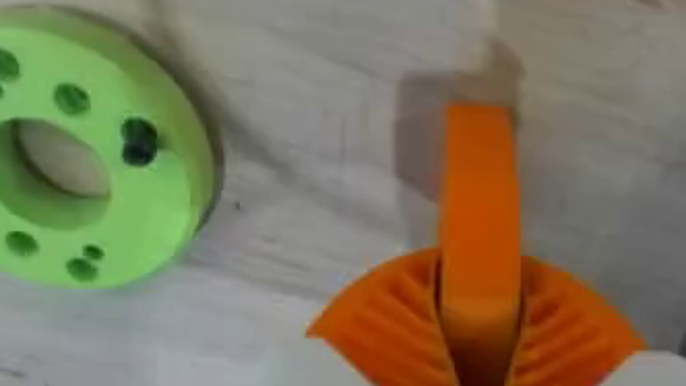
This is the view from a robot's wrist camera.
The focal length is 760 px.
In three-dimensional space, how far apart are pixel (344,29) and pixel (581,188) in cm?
9.0 cm
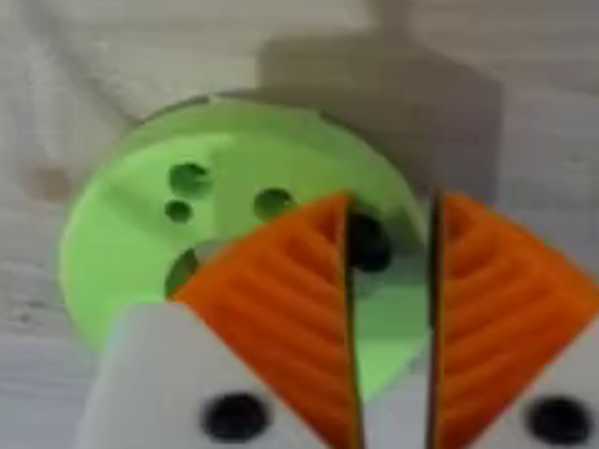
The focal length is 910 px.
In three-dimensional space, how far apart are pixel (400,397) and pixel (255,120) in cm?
10.1 cm
